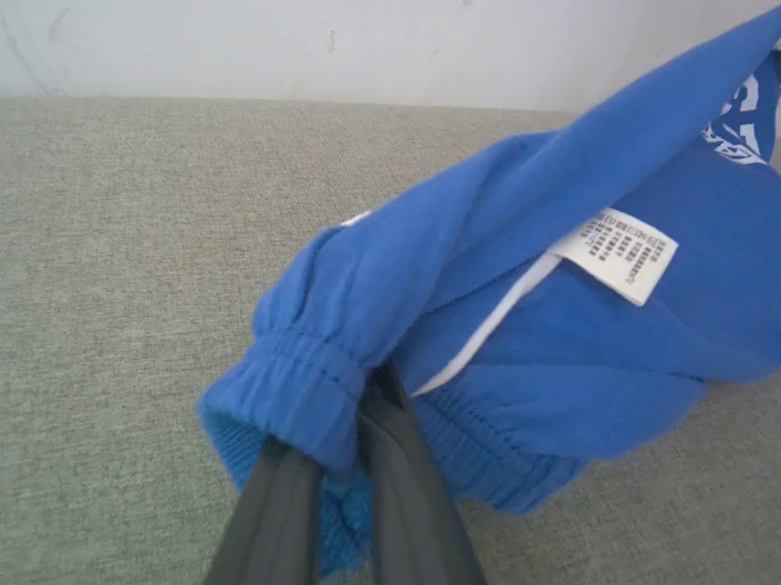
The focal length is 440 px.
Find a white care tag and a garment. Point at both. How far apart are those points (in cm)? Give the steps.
White care tag: pixel (616, 246), depth ≈ 11.9 cm
Garment: pixel (592, 366), depth ≈ 11.2 cm
Difference across the image ≈ 3.3 cm
Depth difference = 11.9 − 11.2 = 0.7 cm
Distance = √(difference across the image² + depth difference²) = √(3.3² + 0.7²) = 3.4 cm
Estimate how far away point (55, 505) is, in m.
0.120
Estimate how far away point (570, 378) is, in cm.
10.5
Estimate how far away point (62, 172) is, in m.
0.214
